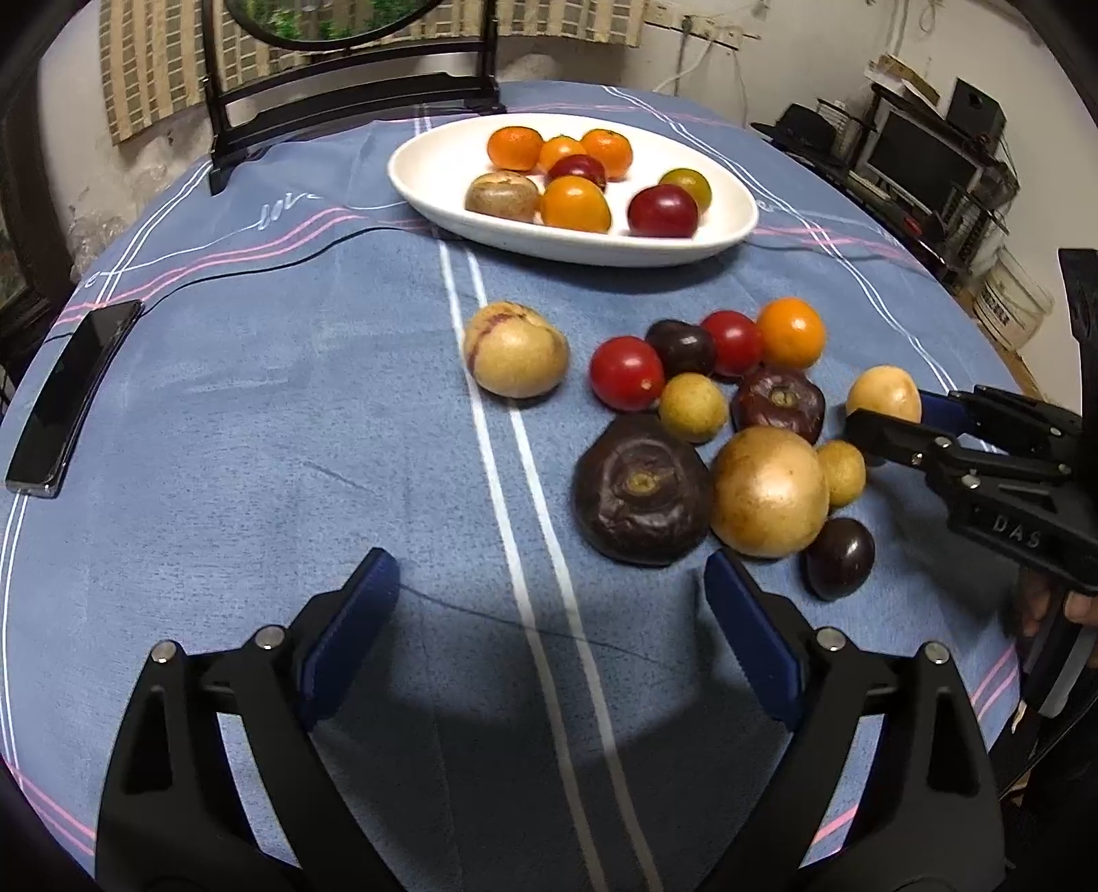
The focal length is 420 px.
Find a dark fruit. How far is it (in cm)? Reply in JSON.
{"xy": [642, 487], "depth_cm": 12.1}
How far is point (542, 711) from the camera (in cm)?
9.9
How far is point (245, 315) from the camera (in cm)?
17.7
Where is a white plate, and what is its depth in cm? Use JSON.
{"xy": [436, 165], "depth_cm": 25.8}
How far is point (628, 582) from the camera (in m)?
0.123
